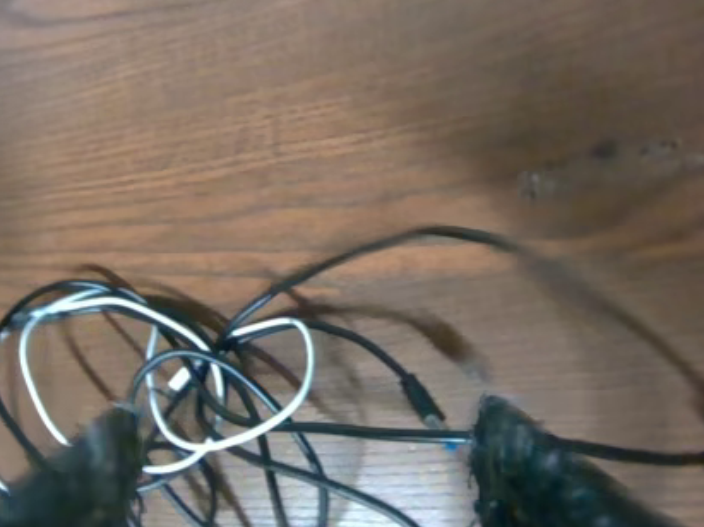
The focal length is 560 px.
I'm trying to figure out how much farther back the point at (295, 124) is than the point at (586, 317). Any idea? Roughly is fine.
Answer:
2 in
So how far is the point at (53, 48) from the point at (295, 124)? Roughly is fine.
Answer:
8 in
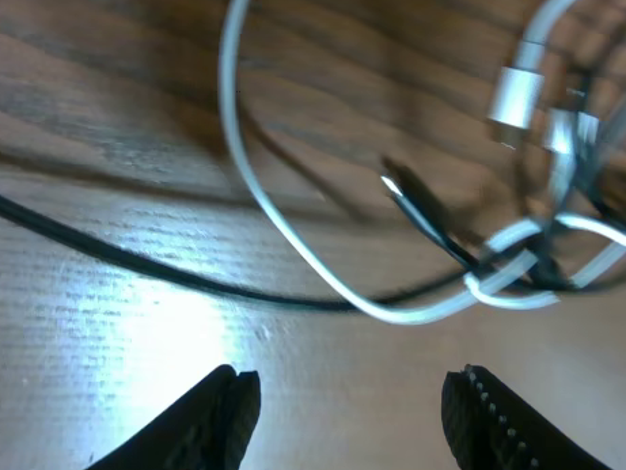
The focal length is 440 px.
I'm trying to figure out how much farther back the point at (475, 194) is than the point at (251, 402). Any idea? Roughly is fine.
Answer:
2 in
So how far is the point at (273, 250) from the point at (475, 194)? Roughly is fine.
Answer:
3 in
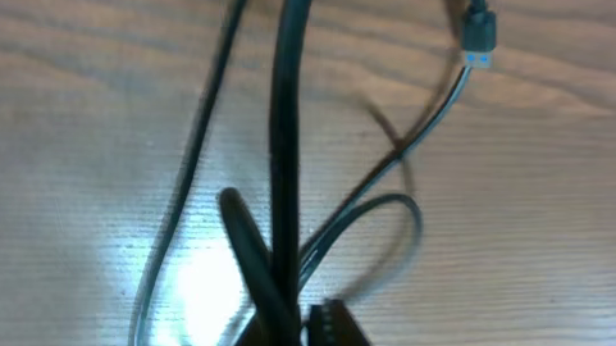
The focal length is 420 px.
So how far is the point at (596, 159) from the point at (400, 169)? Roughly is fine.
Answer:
5 in
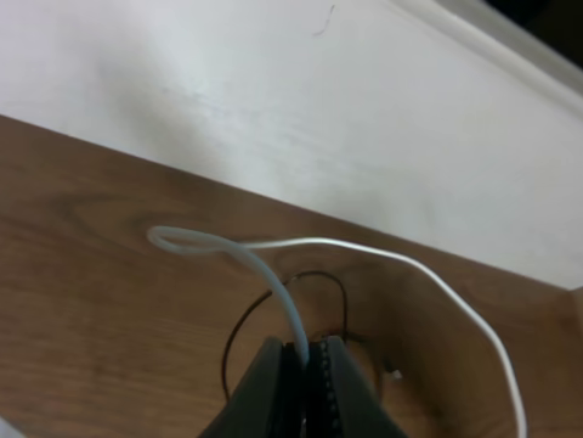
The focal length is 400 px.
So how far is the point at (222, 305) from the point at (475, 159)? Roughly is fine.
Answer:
16 in
